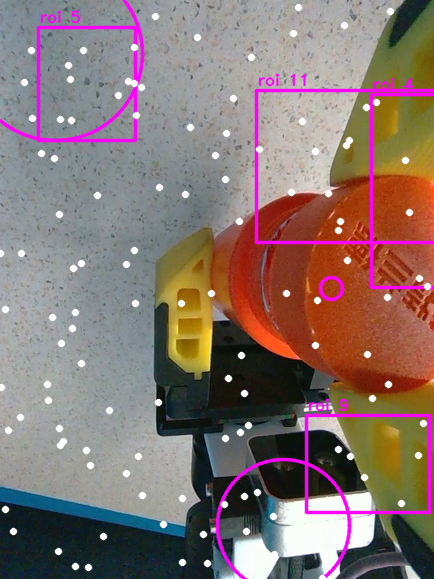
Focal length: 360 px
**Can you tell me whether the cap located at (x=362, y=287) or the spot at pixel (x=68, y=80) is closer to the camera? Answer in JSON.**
{"value": "cap located at (x=362, y=287)"}

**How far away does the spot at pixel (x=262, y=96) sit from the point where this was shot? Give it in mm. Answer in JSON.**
{"value_mm": 229}

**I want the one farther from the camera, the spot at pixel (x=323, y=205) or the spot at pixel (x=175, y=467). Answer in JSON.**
{"value": "spot at pixel (x=175, y=467)"}

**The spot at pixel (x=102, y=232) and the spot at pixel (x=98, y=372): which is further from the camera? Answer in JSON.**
{"value": "spot at pixel (x=98, y=372)"}

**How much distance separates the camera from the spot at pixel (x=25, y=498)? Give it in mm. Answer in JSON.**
{"value_mm": 580}

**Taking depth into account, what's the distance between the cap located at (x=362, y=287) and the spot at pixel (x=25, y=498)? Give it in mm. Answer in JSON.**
{"value_mm": 708}

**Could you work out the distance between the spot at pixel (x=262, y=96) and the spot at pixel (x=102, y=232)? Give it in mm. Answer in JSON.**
{"value_mm": 158}

